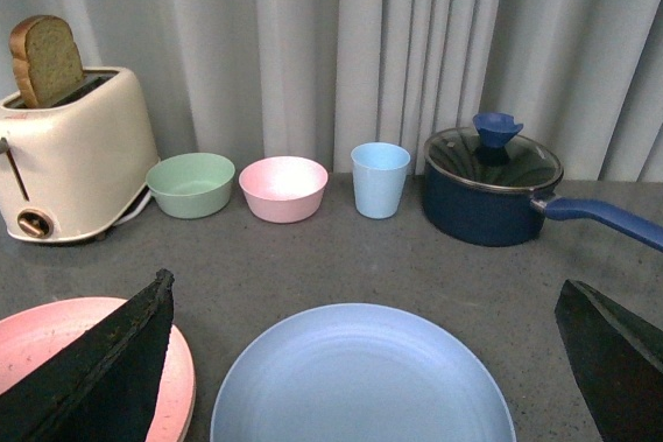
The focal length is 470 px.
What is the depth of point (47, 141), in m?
0.477
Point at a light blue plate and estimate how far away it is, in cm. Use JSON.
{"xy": [364, 394], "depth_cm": 38.3}
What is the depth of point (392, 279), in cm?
51.3
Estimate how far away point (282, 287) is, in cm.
49.9
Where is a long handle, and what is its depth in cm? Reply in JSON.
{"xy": [626, 226], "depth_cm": 44.9}
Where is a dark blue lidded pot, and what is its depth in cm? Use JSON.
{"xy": [492, 187], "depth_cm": 51.9}
